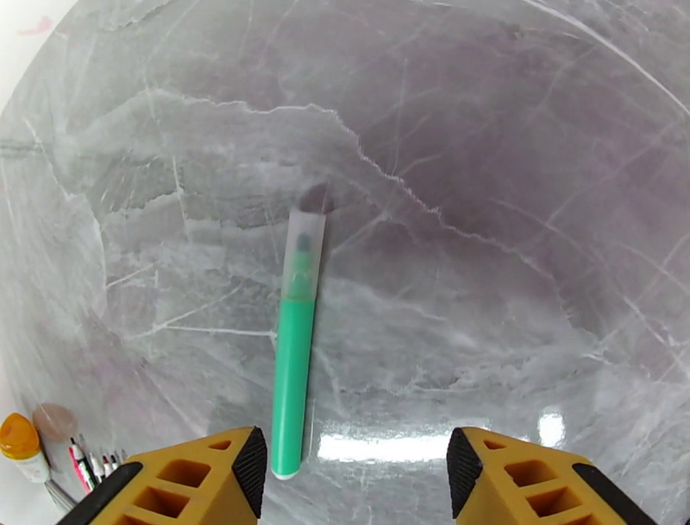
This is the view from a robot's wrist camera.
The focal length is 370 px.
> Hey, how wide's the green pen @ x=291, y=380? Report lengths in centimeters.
1.5cm
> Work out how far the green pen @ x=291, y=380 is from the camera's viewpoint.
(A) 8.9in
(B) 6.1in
(B)
